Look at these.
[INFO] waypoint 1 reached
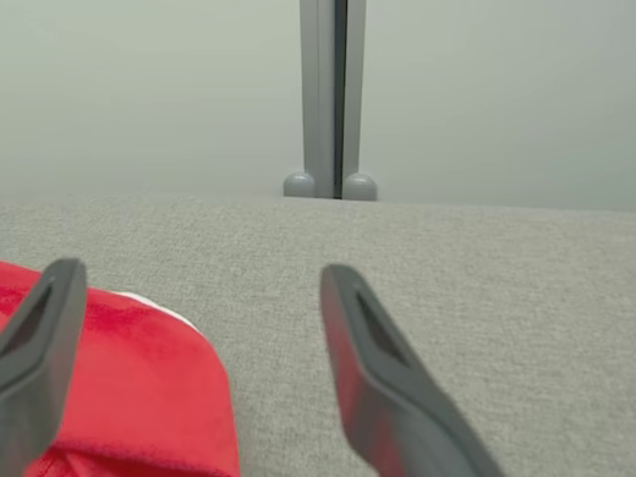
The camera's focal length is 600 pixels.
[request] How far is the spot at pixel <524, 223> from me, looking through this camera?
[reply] 16.0 inches
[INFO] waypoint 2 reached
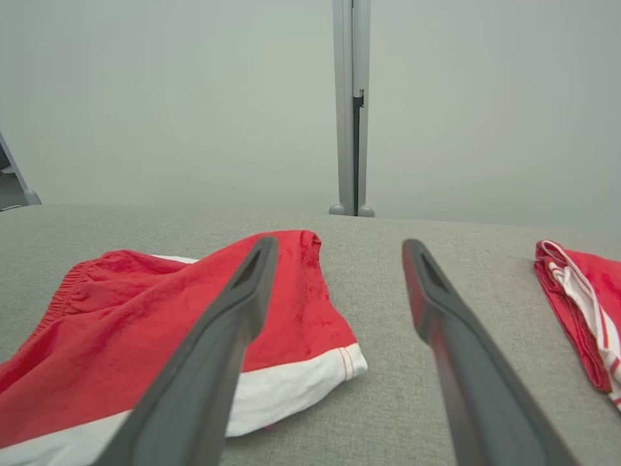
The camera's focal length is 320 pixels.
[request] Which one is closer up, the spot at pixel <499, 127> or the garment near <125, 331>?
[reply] the garment near <125, 331>
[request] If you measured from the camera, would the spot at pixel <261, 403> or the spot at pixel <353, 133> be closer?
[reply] the spot at pixel <261, 403>
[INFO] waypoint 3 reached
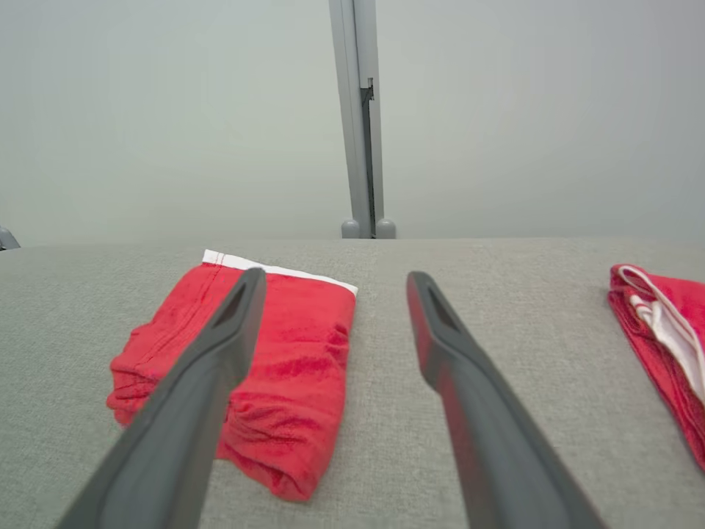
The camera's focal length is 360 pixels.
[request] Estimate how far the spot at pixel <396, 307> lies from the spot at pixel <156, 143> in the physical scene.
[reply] 26.1 inches
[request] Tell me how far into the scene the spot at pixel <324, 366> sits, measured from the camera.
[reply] 9.1 inches
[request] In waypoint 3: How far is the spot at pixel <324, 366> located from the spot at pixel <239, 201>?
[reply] 24.0 inches
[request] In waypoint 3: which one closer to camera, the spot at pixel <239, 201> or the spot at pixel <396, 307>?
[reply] the spot at pixel <396, 307>
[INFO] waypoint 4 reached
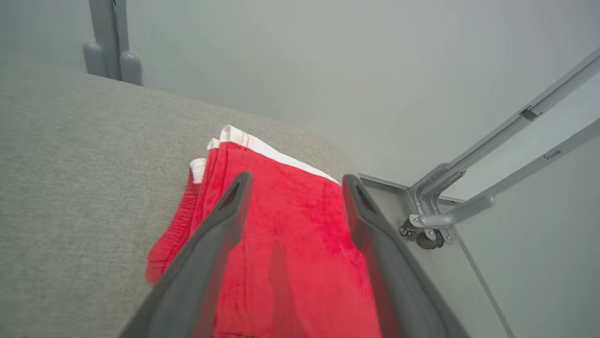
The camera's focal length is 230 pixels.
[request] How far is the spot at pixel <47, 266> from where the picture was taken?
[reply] 4.9 inches
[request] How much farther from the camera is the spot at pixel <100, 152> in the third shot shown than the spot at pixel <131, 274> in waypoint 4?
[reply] 24.0 inches
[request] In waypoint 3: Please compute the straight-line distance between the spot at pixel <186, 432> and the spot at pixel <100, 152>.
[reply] 35.7 inches
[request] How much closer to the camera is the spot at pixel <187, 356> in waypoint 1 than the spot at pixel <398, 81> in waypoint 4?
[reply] 15.2 inches
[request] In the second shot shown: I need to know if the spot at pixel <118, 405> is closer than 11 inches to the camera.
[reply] yes
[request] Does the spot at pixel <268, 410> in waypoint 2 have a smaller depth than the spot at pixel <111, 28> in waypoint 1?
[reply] yes
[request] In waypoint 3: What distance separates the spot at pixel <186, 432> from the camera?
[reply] 2.5 inches
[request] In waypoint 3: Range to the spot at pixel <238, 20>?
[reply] 22.6 inches
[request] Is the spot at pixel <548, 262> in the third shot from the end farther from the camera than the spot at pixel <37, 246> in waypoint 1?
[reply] no
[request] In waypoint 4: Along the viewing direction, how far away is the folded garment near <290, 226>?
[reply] 7.7 inches
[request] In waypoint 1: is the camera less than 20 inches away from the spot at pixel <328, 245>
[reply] yes
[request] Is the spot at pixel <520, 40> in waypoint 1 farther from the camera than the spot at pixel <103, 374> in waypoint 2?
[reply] yes
